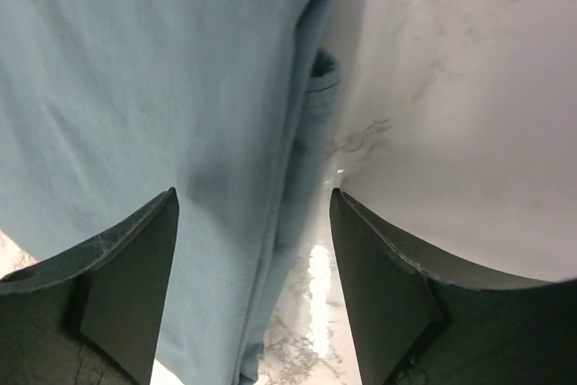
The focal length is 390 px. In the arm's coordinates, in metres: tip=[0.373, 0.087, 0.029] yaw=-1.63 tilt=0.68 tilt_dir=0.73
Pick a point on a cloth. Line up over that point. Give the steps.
Cloth: pixel (133, 57)
Going straight down, the gripper lands at: (252, 201)
Error right in the picture ≈ -0.049 m
Error up in the picture ≈ 0.052 m
Picture right, in the arm's axes = (cos(yaw), sin(yaw)) = (cos(-1.63), sin(-1.63)) = (-0.059, -0.998)
Picture up, in the arm's axes = (-sin(yaw), cos(yaw)) = (0.998, -0.059)
Move = error right × picture right + error up × picture up = -0.049 × (-0.059, -0.998) + 0.052 × (0.998, -0.059) = (0.055, 0.046) m
New position = tip + move = (0.373, 0.087) + (0.055, 0.046) = (0.428, 0.133) m
Length of the move = √(0.055² + 0.046²) = 0.072 m
Lined up to begin with (within 0.02 m)? 0.072 ≥ 0.02, so no
